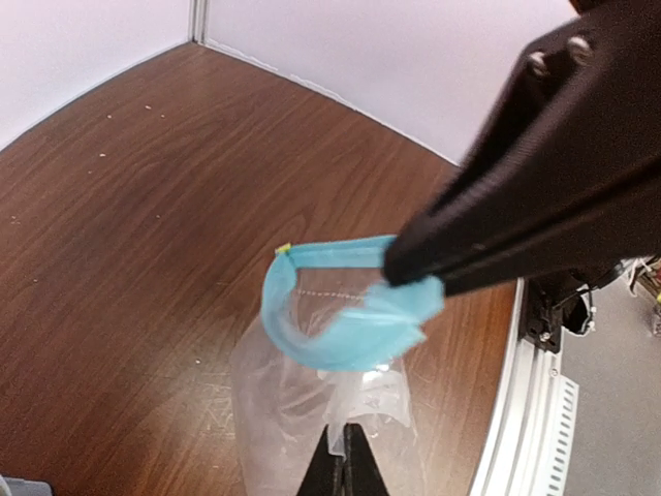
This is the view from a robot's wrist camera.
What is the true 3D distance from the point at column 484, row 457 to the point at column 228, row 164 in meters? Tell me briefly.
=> ~0.430 meters
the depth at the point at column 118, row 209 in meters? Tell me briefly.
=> Somewhere near 0.322 meters.
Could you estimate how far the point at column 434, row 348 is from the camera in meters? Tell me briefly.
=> 0.336 meters, roughly.
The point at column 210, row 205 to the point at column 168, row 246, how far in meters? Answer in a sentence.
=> It's about 0.068 meters.
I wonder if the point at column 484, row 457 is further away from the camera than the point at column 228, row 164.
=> No.
